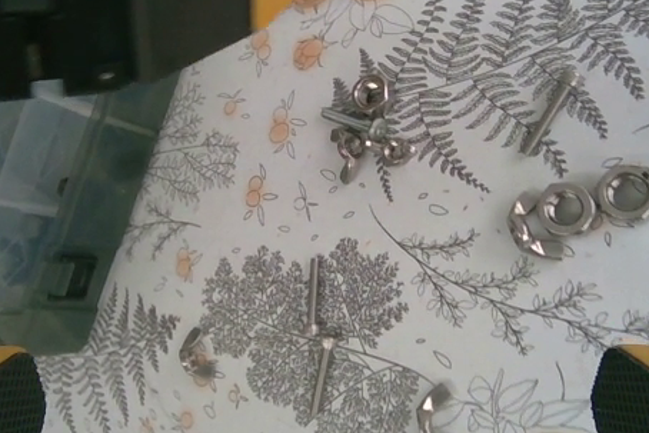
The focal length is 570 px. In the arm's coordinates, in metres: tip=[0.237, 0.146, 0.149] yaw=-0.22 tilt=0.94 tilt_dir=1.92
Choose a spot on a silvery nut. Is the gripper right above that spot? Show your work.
Silvery nut: at (621, 173)
Going straight down, the gripper lands at: (549, 350)
Gap right in the picture ≈ 0.032 m
Gap up in the picture ≈ 0.056 m
Picture right, in the arm's axes = (cos(yaw), sin(yaw)) = (cos(-0.22), sin(-0.22)) = (0.976, -0.218)
Picture up, in the arm's axes = (-sin(yaw), cos(yaw)) = (0.218, 0.976)
Move = gap right * picture right + gap up * picture up = 0.032 * (0.976, -0.218) + 0.056 * (0.218, 0.976) = (0.043, 0.048) m
Target = tip + move = (0.237, 0.146) + (0.043, 0.048) = (0.280, 0.194) m
Distance to move = sqrt(0.043^2 + 0.048^2) = 0.064 m
Lined up (within 0.02 m)? 0.064 >= 0.02, so no
